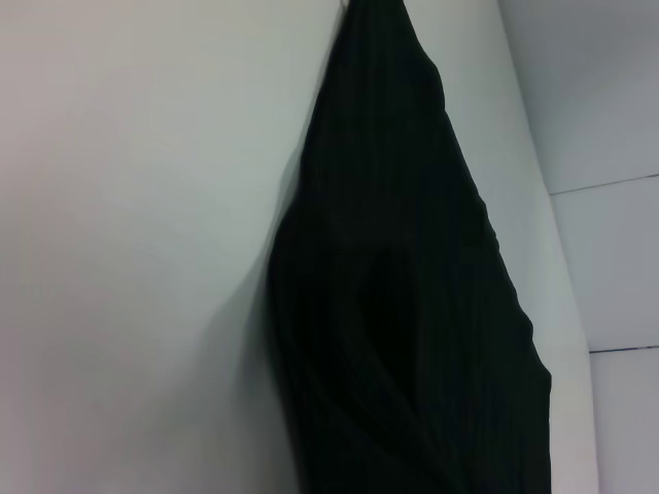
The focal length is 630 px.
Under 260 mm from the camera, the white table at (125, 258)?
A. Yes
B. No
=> A. Yes
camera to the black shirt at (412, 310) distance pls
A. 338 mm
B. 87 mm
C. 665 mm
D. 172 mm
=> A. 338 mm
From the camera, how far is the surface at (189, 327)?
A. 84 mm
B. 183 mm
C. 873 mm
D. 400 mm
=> B. 183 mm
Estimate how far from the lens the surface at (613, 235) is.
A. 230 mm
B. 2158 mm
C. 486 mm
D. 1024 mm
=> D. 1024 mm
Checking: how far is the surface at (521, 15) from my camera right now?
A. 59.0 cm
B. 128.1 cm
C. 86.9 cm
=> C. 86.9 cm
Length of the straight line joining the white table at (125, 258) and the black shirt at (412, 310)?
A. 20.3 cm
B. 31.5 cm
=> A. 20.3 cm
